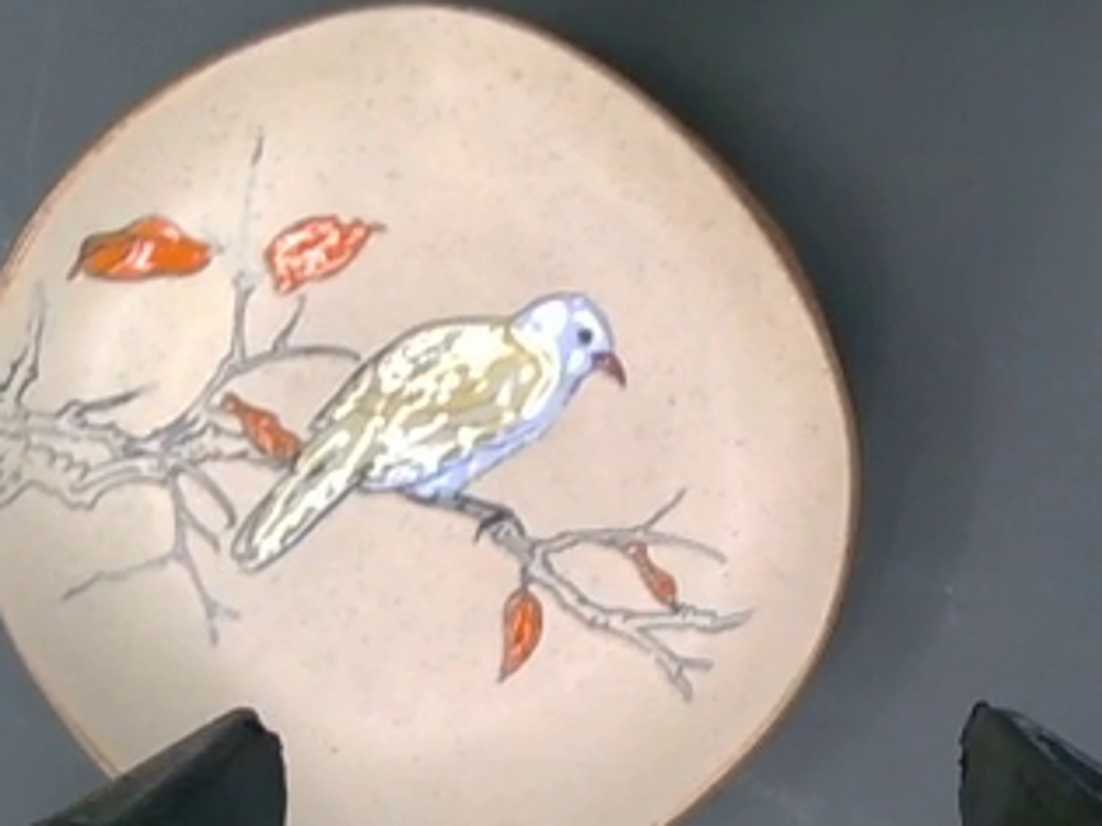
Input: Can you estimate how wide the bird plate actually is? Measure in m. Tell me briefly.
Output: About 0.198 meters.
